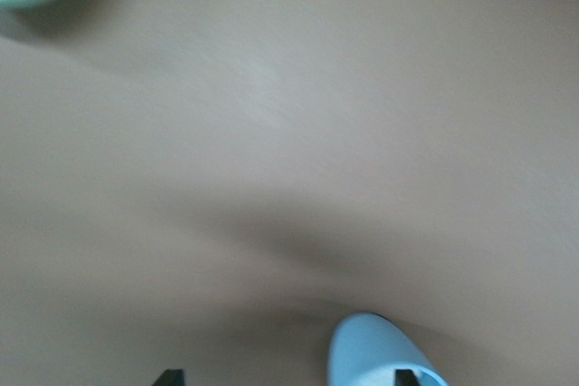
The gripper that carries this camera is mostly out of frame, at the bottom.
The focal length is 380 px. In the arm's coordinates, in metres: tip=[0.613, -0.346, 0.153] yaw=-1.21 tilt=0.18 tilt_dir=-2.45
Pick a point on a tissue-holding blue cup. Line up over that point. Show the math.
Tissue-holding blue cup: pixel (369, 348)
Going straight down, the gripper lands at: (289, 264)
Error right in the picture ≈ 0.054 m
Error up in the picture ≈ -0.039 m
Picture right, in the arm's axes = (cos(yaw), sin(yaw)) = (cos(-1.21), sin(-1.21)) = (0.353, -0.936)
Picture up, in the arm's axes = (-sin(yaw), cos(yaw)) = (0.936, 0.353)
Move = error right × picture right + error up × picture up = 0.054 × (0.353, -0.936) + (-0.039) × (0.936, 0.353) = (-0.017, -0.064) m
Target = tip + move = (0.613, -0.346) + (-0.017, -0.064) = (0.596, -0.410) m
Length of the move = √((-0.017)² + (-0.064)²) = 0.066 m
Lined up already (within 0.02 m)? 0.066 ≥ 0.02, so no
